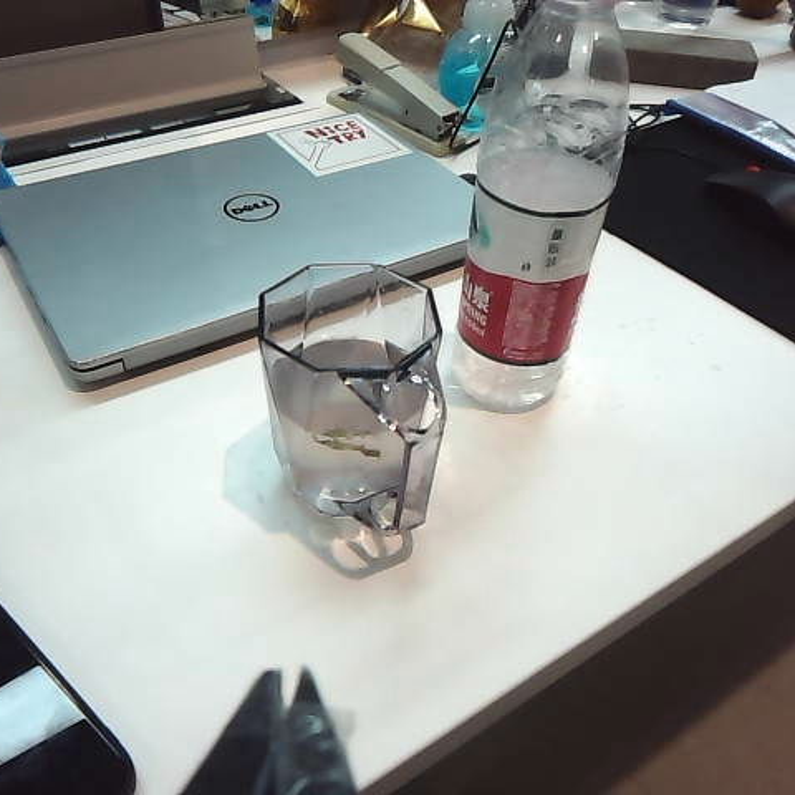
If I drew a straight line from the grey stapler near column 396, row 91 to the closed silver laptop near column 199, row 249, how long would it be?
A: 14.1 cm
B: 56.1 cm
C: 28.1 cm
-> C
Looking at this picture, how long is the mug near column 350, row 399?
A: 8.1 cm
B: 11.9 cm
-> B
